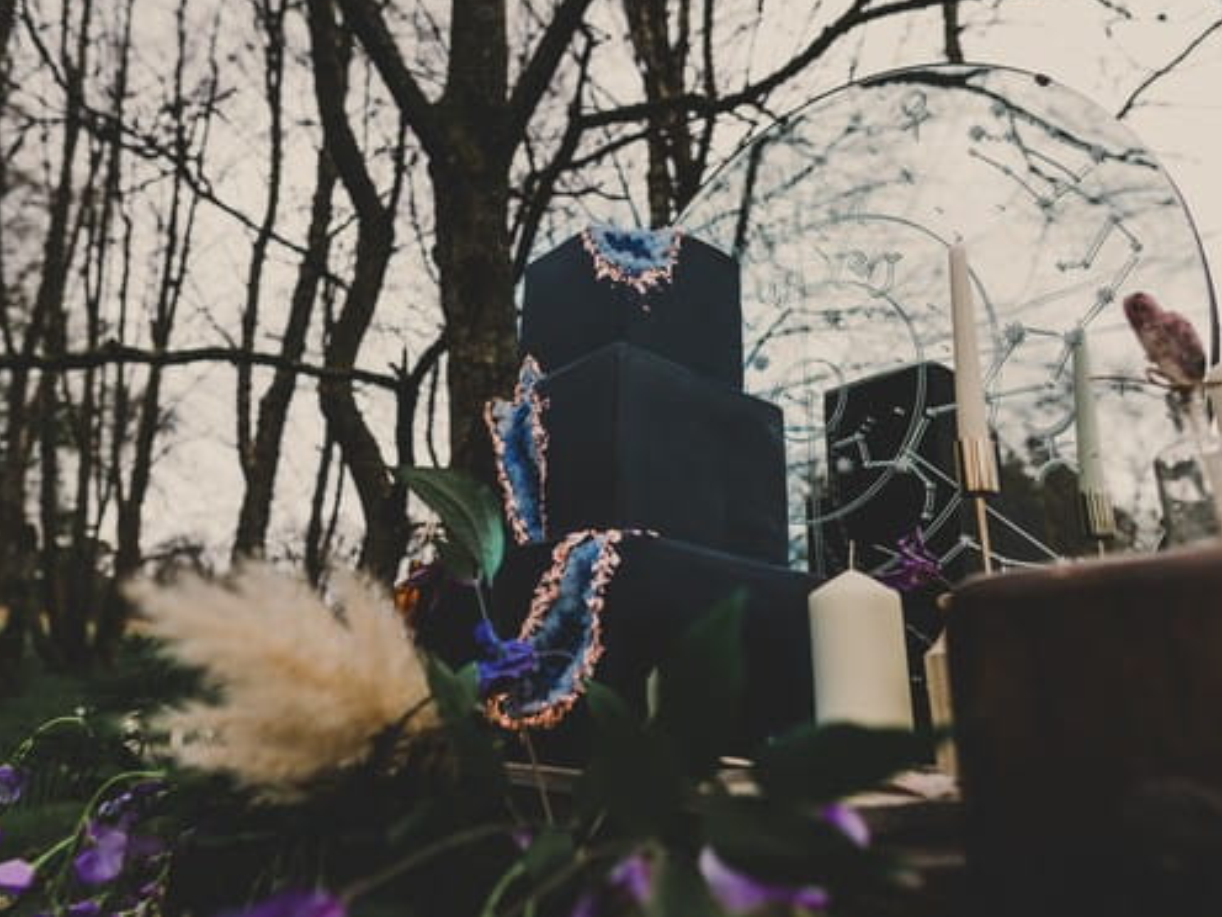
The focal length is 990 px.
Measure the width of the white taper candle at x=967, y=348 from the image.
A) 2.0 cm
B) 4.0 cm
-> A
How far are the white taper candle at x=967, y=348 and the gold candlestick holder at x=979, y=484 from each other?
A) 6.1 cm
B) 11.2 cm
-> B
